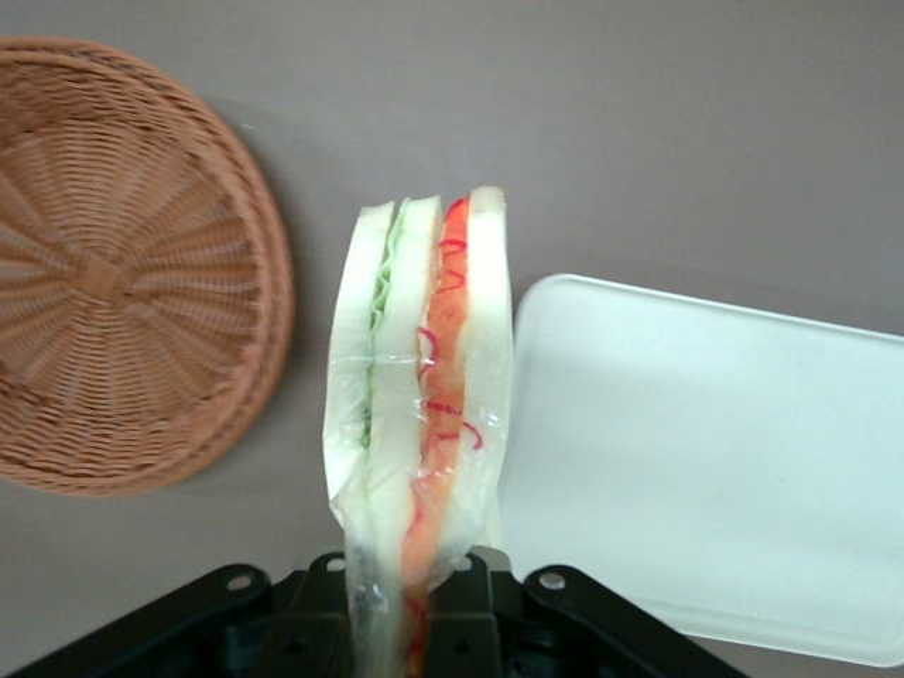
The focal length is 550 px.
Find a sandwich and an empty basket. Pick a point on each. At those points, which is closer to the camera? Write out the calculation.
Sandwich: at (420, 411), depth ≈ 13.7 cm
Empty basket: at (119, 269), depth ≈ 38.8 cm
Depths: 13.7 < 38.8
Closer: sandwich
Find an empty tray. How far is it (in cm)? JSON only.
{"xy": [708, 451], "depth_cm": 42.0}
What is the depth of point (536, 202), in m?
0.39
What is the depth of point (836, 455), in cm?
42.0
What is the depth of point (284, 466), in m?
0.43
